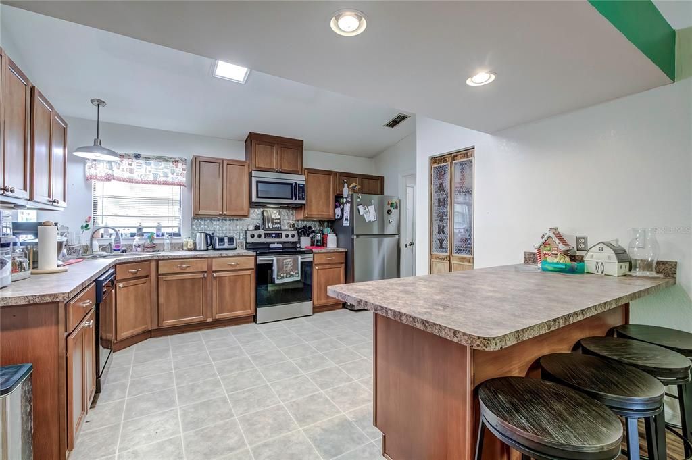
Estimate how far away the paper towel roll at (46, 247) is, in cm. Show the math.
Edges: (47, 224), (47, 271)
True size ≈ 29.9 cm
Size in the image = 271 − 224 = 47 px
Focal length ≈ 290 px
Distance from the camera = focal length × true size / size in the image = 290 × 29.9 / 47 = 184.5 cm
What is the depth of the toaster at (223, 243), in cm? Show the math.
Edges: (213, 242), (236, 242)
True size ≈ 31.3 cm
Size in the image = 236 − 213 = 23 px
Distance from the camera = focal length × true size / size in the image = 290 × 31.3 / 23 = 394.7 cm
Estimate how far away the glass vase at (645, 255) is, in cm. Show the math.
Edges: (643, 228), (643, 276)
True size ≈ 30.4 cm
Size in the image = 276 − 228 = 48 px
Distance from the camera = focal length × true size / size in the image = 290 × 30.4 / 48 = 183.7 cm
